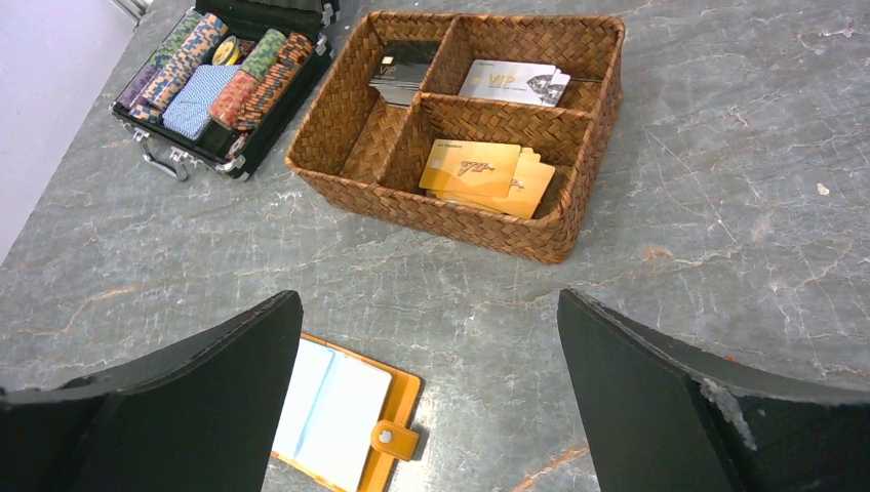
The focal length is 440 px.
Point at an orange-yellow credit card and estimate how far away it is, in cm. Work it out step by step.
Location: (469, 166)
Edge pixels: (426, 164), (514, 171)
Size in pixels = √((514 − 426)² + (171 − 164)²) = 88 px
Real size ≈ 8.3 cm
Distance from the camera = focal length × real size ÷ size in pixels = 440 × 8.3 ÷ 88 = 41.5 cm
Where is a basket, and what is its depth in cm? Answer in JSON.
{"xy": [357, 153], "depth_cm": 48.1}
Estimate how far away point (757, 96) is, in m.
0.363
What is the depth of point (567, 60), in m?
0.403
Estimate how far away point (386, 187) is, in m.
0.372
